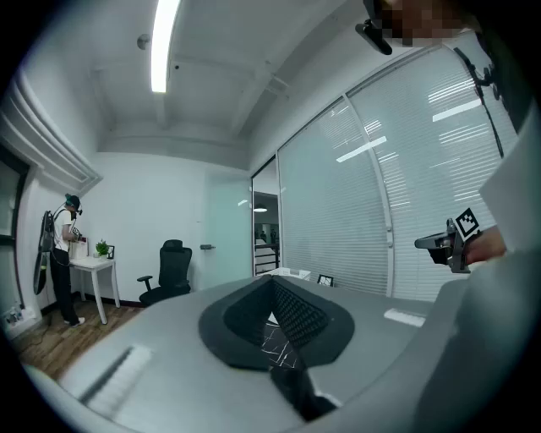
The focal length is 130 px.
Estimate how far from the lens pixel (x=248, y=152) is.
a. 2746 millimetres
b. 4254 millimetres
a
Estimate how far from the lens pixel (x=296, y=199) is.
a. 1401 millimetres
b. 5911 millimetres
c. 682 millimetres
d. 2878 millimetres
a
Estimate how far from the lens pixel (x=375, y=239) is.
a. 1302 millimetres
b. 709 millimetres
b
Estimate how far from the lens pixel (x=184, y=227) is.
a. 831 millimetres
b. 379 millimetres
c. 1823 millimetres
c
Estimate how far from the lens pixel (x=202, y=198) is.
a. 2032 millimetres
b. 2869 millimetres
a
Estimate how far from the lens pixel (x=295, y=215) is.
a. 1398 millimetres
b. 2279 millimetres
a
